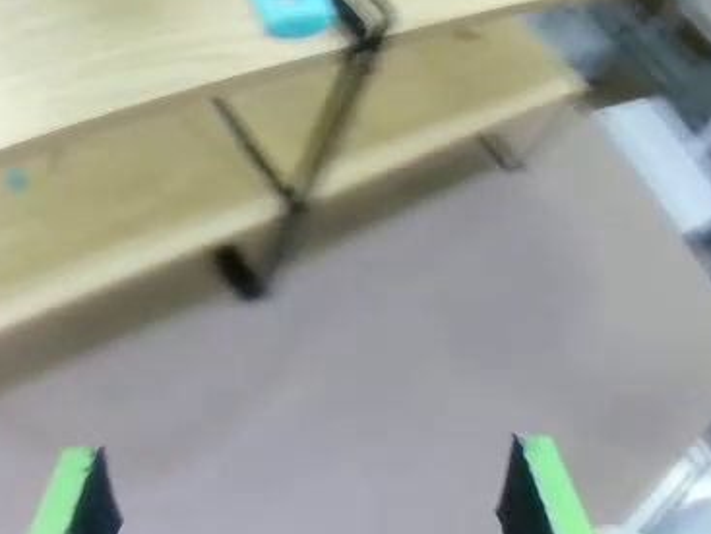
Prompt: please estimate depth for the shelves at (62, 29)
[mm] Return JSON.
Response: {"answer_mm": 347}

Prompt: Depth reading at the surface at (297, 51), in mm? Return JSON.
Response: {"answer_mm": 389}

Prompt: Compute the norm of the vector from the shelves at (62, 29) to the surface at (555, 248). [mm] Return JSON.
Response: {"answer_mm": 656}

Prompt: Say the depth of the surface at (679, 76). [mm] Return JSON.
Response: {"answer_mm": 2758}

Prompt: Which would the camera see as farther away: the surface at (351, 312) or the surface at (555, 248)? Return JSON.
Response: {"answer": "surface at (555, 248)"}

